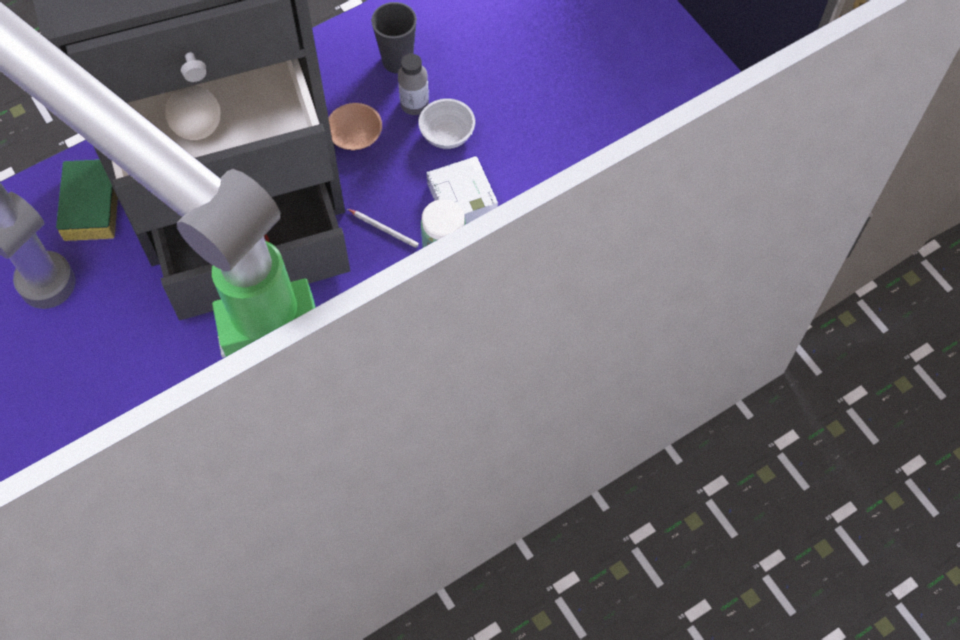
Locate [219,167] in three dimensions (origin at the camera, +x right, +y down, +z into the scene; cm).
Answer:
(-30.2, -17.7, 147.1)

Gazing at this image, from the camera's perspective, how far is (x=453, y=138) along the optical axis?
1904mm

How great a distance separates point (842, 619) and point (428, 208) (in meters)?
1.098

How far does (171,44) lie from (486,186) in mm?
564

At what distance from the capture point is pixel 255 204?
1.069m

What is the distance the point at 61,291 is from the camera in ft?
5.782

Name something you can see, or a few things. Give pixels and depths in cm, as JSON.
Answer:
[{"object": "bowl", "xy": [355, 126], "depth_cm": 191.3}, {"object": "ball", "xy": [192, 112], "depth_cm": 153.8}]

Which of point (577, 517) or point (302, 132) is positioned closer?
point (302, 132)

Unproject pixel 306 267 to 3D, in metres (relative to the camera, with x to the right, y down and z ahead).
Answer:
(-0.238, -0.072, 1.742)

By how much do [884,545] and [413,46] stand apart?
3.975 feet

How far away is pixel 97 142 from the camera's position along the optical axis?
1072 millimetres

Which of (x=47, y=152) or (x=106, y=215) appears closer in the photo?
(x=106, y=215)

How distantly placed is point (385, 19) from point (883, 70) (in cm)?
78.1

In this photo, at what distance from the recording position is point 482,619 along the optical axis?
221.3 cm

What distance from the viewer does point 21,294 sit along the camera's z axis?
175.7cm

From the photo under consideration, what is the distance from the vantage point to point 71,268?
5.897 feet

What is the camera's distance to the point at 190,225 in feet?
3.455
